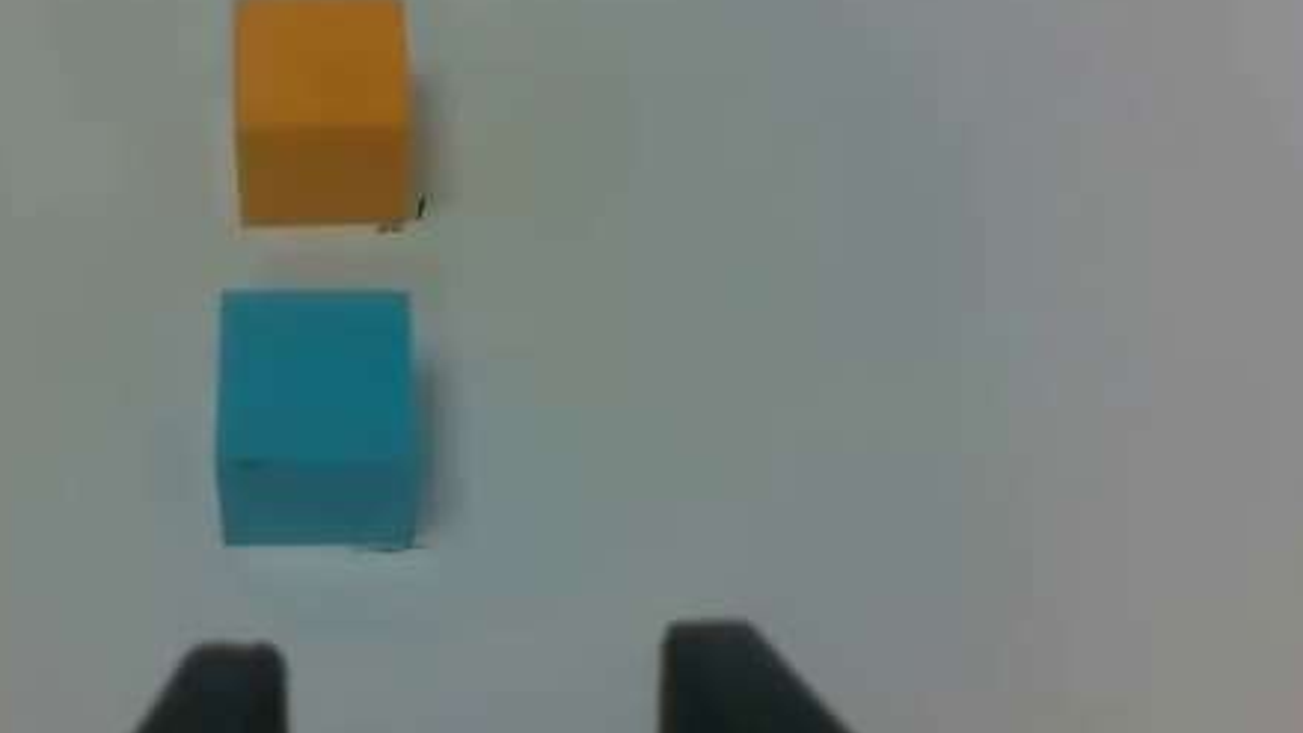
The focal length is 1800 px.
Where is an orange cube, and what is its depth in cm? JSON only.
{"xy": [322, 84], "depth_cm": 41.5}
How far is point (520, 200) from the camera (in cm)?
44.8
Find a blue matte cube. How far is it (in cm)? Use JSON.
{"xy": [316, 449], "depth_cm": 36.1}
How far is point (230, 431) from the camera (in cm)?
36.3
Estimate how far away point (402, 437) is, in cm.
36.4
